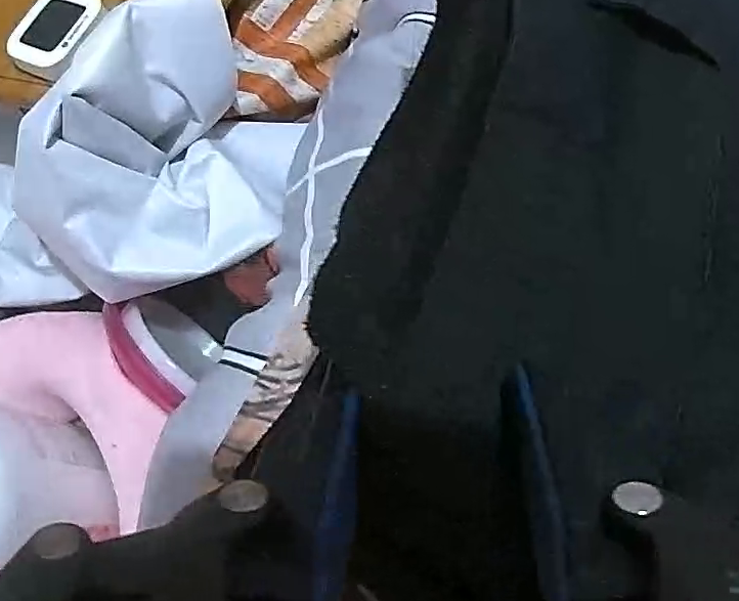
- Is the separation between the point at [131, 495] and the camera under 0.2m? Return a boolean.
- False
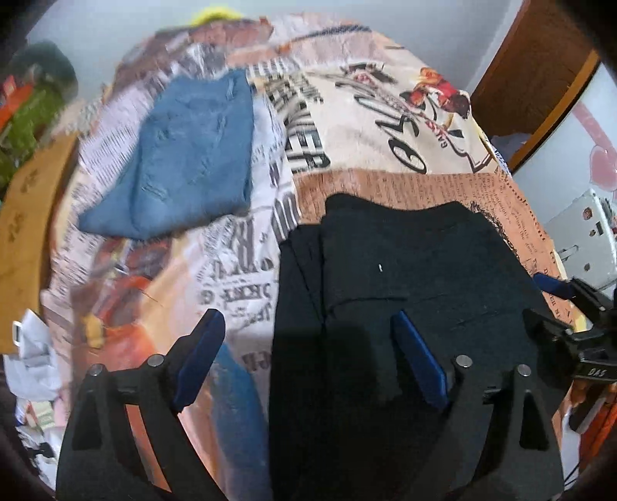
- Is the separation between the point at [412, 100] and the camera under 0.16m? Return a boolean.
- False
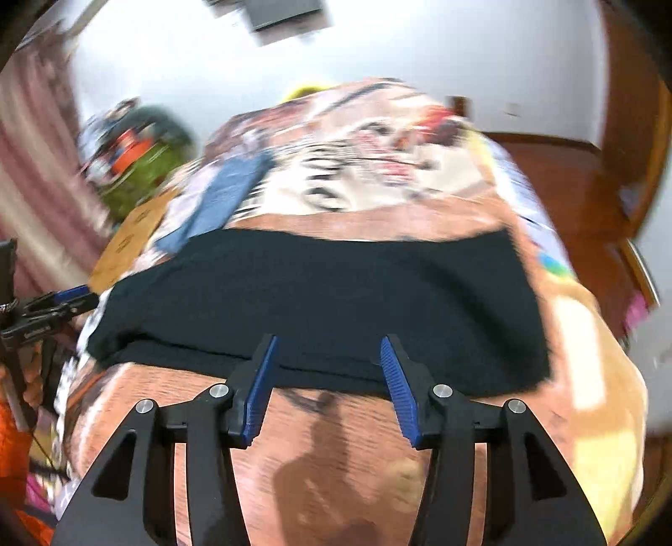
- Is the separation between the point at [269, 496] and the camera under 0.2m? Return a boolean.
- True
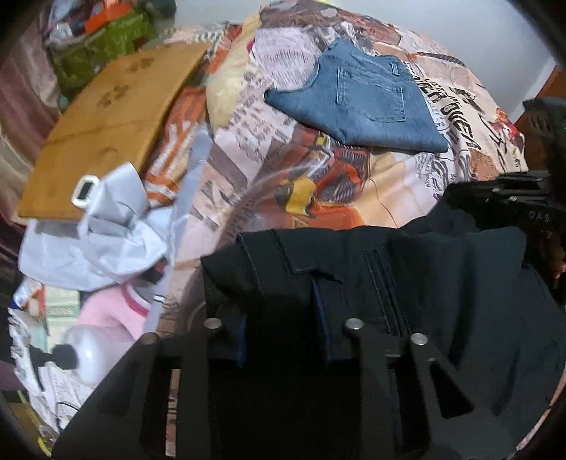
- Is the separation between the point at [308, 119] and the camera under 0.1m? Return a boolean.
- False
